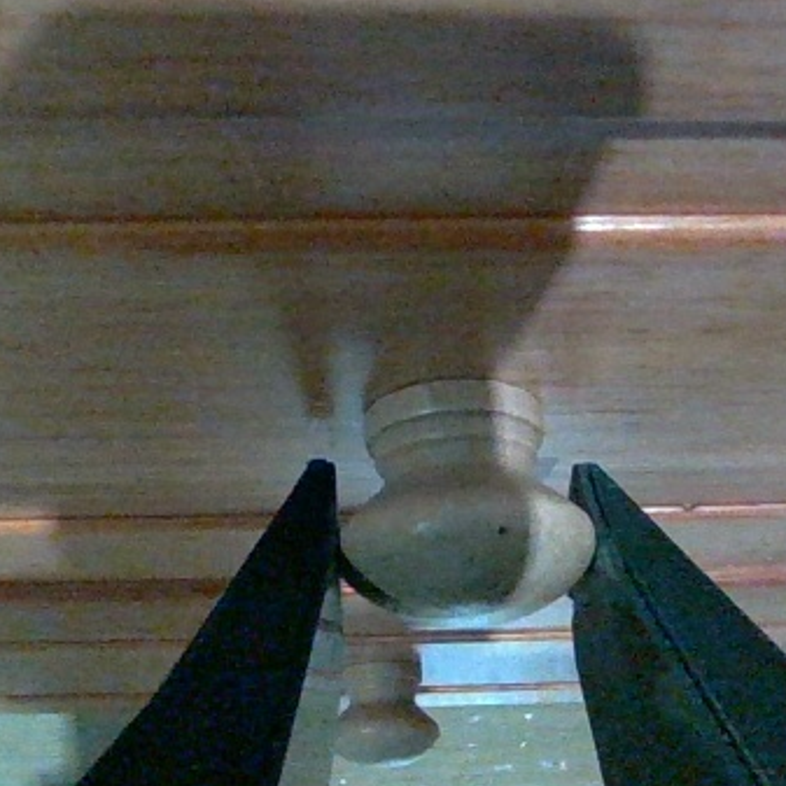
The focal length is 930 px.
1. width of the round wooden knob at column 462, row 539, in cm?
1.8cm
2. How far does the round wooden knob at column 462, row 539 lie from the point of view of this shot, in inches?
3.2in
